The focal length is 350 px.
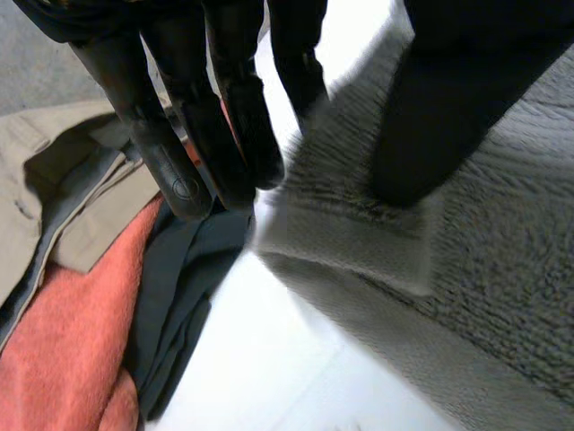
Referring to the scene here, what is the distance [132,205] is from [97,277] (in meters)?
0.07

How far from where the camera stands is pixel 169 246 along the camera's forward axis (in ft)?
0.85

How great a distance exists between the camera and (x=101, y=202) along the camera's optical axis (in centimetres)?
29.2

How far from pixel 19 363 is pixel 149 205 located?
0.15 metres

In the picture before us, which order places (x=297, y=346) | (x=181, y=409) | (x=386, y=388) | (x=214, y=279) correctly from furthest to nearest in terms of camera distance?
(x=214, y=279) → (x=181, y=409) → (x=297, y=346) → (x=386, y=388)

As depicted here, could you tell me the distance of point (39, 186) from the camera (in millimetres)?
298

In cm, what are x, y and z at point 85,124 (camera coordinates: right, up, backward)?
(-18.4, 8.6, -31.7)

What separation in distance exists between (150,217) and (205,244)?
7.3 cm

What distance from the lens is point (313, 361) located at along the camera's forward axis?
0.17 m

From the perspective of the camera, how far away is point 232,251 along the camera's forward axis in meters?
0.27

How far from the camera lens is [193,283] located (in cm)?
25.9

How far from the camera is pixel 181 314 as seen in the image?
0.25 metres

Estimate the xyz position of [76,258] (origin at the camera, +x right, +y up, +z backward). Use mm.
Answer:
(-170, -32, -282)

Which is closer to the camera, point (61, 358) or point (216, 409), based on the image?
point (216, 409)

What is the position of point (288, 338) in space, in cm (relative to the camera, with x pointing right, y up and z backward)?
(0.0, -6.5, -18.9)

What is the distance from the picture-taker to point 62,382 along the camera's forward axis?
0.763 feet

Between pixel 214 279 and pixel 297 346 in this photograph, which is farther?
pixel 214 279

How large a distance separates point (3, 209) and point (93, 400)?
0.652 ft

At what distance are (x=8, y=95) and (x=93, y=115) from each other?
0.36 metres

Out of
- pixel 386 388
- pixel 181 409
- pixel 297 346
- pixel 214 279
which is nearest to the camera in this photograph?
pixel 386 388

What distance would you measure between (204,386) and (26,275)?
17.8 cm

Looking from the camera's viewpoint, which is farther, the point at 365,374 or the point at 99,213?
the point at 99,213

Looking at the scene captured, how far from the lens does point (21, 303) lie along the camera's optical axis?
27.6 cm
